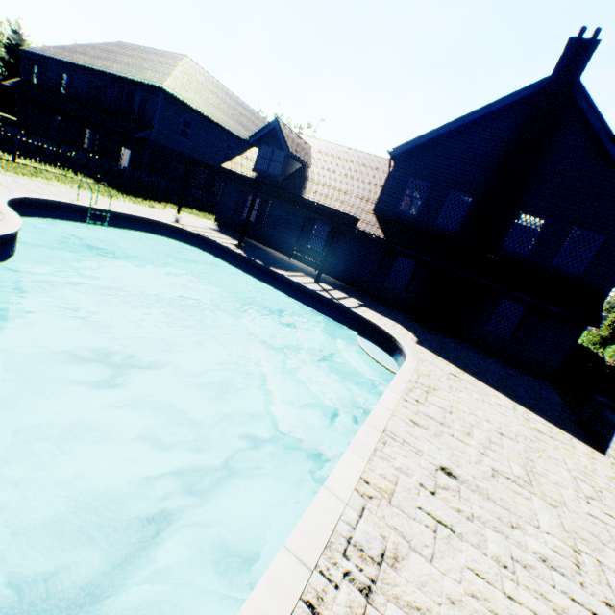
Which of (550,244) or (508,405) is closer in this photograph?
(508,405)

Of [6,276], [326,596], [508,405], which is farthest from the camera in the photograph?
[508,405]

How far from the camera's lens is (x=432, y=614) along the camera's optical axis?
2.59 meters

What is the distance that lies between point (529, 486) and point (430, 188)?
13.1 metres

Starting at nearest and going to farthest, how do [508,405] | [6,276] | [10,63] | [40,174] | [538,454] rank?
[538,454] → [6,276] → [508,405] → [40,174] → [10,63]

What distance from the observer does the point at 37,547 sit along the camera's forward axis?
13.2 feet

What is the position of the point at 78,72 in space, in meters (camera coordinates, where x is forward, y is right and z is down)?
(25.67, -19.13, -19.61)

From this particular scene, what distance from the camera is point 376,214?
51.9ft

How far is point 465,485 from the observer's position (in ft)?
14.3

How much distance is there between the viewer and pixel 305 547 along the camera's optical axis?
2.67m

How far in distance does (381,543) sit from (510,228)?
14364 mm

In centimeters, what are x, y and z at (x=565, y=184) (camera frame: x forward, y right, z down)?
(1244, 1044, -499)

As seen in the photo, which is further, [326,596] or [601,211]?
[601,211]

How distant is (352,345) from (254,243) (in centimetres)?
1020

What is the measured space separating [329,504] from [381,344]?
8.09m

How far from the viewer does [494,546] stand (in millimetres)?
3531

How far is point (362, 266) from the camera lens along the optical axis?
16422 millimetres

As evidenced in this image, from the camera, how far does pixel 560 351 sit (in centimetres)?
1298

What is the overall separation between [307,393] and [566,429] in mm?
7009

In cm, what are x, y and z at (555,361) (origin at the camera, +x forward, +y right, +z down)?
(1309, 1057, 231)

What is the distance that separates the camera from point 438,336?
1323 cm

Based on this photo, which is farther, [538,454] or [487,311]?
[487,311]

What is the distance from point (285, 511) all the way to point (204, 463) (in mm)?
1830
